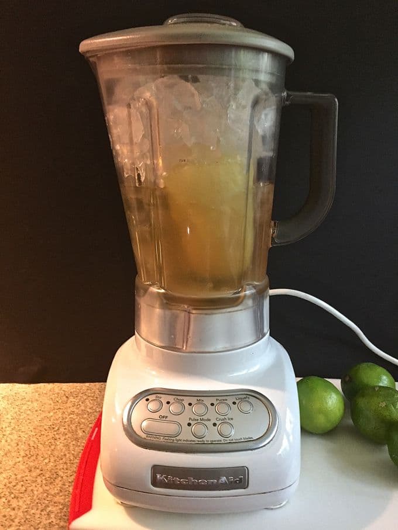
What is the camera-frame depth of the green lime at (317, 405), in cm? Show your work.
Opposite edges: (320, 377), (320, 435)
Real size parallel to the image plane ≈ 8.3 cm
Size in the image = 435 - 377 = 58 px
Focal length ≈ 500 px
Depth = focal length · real size / size in the image = 500 · 8.3 / 58 = 71.6 cm
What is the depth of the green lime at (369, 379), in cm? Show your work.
Opposite edges: (341, 390), (392, 377)
Real size parallel to the image plane ≈ 8.2 cm
Size in the image = √((392 - 341)² + (390 - 377)²) = 53 px
Depth = focal length · real size / size in the image = 500 · 8.2 / 53 = 77.4 cm
